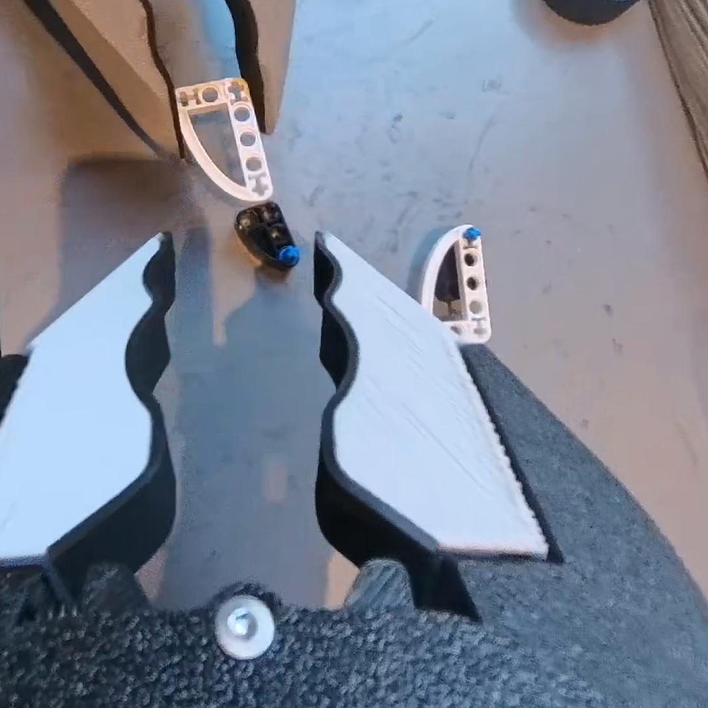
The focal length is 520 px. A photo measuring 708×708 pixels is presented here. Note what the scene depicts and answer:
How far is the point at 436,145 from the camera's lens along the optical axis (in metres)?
0.193

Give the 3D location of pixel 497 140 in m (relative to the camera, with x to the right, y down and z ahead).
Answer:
(0.050, -0.081, 0.201)

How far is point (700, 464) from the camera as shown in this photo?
0.222 metres

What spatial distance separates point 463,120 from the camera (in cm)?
19.7

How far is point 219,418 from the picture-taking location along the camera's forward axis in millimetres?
167

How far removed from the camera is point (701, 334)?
0.736ft

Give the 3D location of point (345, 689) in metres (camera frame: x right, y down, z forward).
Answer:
(-0.002, 0.030, 0.052)

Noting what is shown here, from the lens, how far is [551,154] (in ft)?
0.682

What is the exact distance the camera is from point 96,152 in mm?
154

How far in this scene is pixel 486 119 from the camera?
20.0 centimetres

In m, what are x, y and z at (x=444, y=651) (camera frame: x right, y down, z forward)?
(0.007, 0.028, 0.056)

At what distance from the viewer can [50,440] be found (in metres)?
0.070
